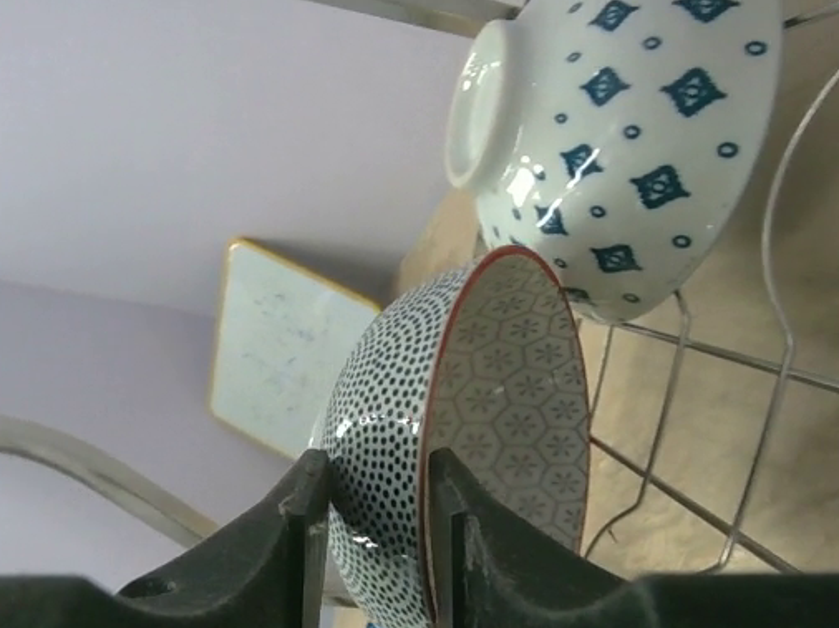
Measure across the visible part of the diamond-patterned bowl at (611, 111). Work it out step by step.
Physical size ≈ 9.5 cm
Edges: (446, 154), (756, 154)
Apparent size = 756 - 446 = 310 px
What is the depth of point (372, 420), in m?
0.140
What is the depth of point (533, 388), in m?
0.207
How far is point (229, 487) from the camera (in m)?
0.928
